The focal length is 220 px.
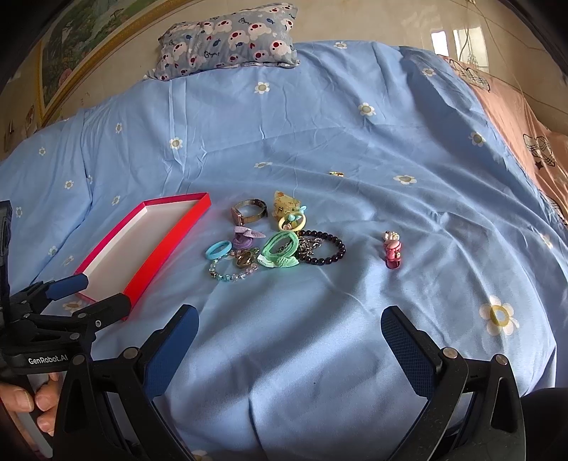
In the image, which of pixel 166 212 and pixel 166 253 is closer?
pixel 166 253

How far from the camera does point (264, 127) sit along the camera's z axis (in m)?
0.574

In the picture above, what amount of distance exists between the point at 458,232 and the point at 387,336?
22.4cm

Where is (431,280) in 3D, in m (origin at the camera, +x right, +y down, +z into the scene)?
(0.141, 0.037, 0.179)

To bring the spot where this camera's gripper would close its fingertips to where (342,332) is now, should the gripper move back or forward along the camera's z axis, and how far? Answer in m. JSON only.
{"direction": "forward", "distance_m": 0.025}

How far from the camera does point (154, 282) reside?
25.0 centimetres

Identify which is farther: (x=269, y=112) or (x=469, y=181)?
(x=269, y=112)

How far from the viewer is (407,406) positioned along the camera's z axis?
0.337ft

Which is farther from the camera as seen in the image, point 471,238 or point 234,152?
point 234,152

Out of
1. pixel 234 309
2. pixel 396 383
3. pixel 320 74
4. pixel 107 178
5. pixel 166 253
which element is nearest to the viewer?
pixel 396 383

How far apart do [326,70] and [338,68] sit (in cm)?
4.1

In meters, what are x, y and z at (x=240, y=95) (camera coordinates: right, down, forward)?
(-0.151, -0.465, 0.564)

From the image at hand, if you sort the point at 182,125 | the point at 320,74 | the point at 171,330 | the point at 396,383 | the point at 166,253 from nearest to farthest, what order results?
the point at 171,330 → the point at 396,383 → the point at 166,253 → the point at 320,74 → the point at 182,125

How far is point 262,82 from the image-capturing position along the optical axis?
54.9 centimetres

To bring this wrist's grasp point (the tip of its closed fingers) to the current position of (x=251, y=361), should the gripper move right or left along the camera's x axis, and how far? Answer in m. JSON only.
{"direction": "left", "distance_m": 0.030}

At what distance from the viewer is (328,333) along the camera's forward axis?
0.155m

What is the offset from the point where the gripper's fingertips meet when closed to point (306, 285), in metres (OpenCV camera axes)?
(0.016, 0.005, 0.078)

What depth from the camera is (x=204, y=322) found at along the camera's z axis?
0.183 m

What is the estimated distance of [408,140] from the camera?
0.464 m

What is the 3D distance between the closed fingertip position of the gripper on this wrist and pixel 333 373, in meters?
0.068

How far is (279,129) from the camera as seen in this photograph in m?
0.565

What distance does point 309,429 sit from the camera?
0.354 ft

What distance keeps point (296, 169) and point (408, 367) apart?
0.424 meters

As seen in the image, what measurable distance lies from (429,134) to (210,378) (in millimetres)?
676

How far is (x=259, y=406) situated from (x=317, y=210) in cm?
26.5

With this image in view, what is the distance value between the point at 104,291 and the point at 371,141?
665mm

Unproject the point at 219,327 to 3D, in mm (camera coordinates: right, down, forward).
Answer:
(-61, 75, 177)
